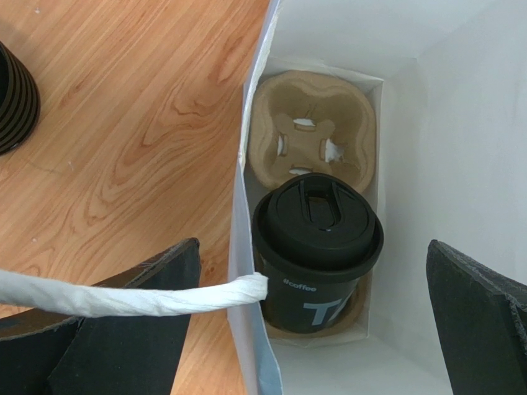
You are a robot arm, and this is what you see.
<question>how much distance between gripper fingers and the black-lidded takeout coffee at (316, 224)
(a) 505 millimetres (b) 187 millimetres (c) 114 millimetres (d) 307 millimetres</question>
<answer>(c)</answer>
<question>Looking at the image, how far left or right of the fingertips is the white paper bag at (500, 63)?
(a) 96 millimetres to the left (b) 96 millimetres to the right</question>
<answer>(b)</answer>
<question>If the gripper moves 200 millimetres in the direction it points, is it still short of the white paper bag, or not?
(a) No (b) Yes</question>
<answer>(a)</answer>
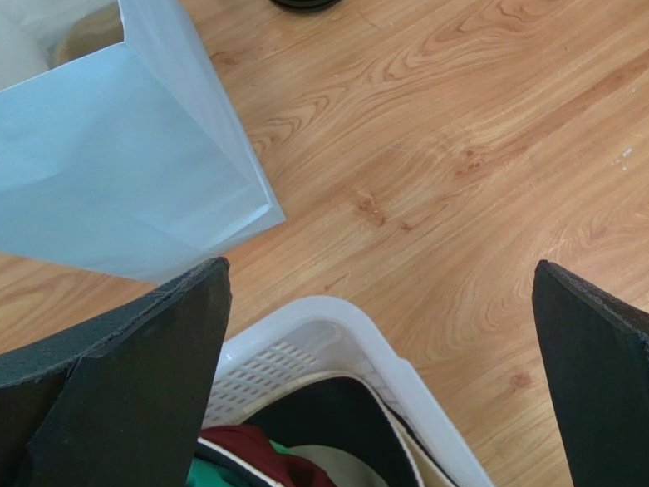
<question>how much distance between gripper fingers and the white basket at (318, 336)
(a) 195 millimetres (b) 413 millimetres (c) 872 millimetres (d) 1842 millimetres</question>
<answer>(a)</answer>
<question>Looking at the image, how far left or right of the fingertips is the white paper bag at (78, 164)?
(a) 121 millimetres to the right (b) 121 millimetres to the left</question>
<answer>(b)</answer>
<question>If the gripper moves 39 millimetres in the direction it points, is it still short of the white paper bag, or not?
(a) No (b) Yes</question>
<answer>(b)</answer>
